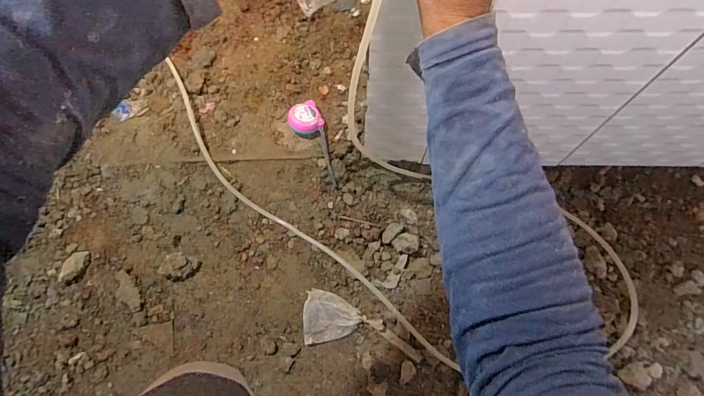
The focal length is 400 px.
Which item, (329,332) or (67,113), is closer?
(67,113)

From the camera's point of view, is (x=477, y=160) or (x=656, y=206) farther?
(x=656, y=206)

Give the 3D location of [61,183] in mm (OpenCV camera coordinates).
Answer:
(-601, -29, 787)

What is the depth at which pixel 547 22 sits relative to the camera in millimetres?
433

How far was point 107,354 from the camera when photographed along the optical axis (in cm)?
72.0

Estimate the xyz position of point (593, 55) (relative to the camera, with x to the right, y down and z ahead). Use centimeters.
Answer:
(28.8, -17.1, 48.3)

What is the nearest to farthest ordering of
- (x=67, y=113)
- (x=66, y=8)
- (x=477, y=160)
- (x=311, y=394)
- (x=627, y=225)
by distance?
(x=66, y=8) → (x=67, y=113) → (x=477, y=160) → (x=311, y=394) → (x=627, y=225)

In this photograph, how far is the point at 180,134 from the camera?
2.643ft

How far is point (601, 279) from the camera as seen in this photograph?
74.8 centimetres

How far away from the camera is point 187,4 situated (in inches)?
8.64

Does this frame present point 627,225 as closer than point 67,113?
No

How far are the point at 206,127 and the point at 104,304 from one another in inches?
15.65

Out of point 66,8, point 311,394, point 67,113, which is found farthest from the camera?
point 311,394

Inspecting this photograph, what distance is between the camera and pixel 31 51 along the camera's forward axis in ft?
0.56

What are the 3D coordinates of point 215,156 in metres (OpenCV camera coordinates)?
(-0.276, -0.084, 0.782)

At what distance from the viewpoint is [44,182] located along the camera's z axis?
8.22 inches

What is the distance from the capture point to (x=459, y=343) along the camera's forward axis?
1.126 feet

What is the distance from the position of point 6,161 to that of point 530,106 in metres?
0.59

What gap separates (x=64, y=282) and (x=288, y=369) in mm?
461

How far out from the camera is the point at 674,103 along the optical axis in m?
0.57

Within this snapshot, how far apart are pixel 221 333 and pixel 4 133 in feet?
2.12

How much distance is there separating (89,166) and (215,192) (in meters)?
0.28

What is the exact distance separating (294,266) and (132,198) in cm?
36.4
